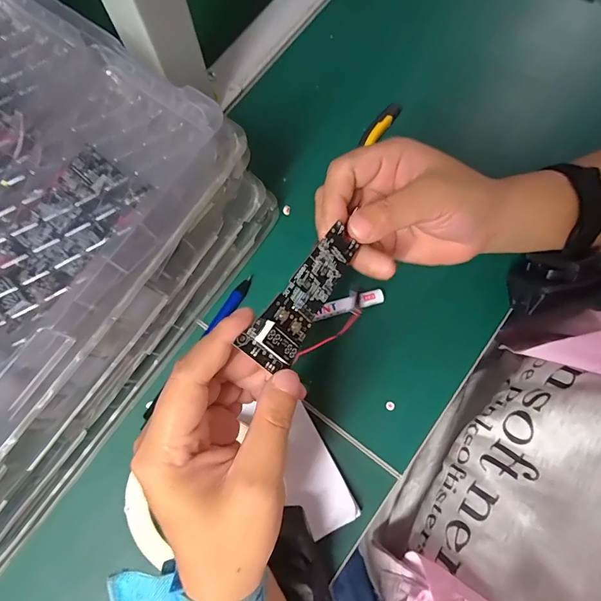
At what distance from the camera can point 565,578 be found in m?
0.193

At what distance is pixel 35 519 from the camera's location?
0.287 metres

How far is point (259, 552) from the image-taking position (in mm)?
171

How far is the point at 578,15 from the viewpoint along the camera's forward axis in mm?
472

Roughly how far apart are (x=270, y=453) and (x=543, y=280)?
0.753 feet

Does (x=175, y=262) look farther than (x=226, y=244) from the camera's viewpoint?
No

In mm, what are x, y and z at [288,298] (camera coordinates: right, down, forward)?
(-6, -1, 194)

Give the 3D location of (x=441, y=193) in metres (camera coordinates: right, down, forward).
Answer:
(0.073, -0.055, 0.211)

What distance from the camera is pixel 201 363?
17.0cm

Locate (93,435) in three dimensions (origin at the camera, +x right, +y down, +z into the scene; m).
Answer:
(-0.147, 0.097, 0.291)

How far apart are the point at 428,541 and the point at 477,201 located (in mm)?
214

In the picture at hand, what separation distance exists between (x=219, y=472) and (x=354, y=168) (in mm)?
164

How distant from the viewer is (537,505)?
22.4 centimetres

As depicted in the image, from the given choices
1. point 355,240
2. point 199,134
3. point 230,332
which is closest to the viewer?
point 230,332

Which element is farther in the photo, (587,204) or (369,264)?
(587,204)

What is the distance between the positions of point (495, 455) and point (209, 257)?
0.231 meters

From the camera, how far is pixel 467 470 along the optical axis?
0.272 metres

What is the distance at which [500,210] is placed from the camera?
0.227 metres

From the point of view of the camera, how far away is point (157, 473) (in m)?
0.162

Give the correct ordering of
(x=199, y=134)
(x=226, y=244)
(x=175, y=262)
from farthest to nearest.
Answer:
1. (x=226, y=244)
2. (x=175, y=262)
3. (x=199, y=134)

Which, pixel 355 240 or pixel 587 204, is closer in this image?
pixel 355 240

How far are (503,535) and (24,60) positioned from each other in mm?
408

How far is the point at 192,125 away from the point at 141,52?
0.295ft
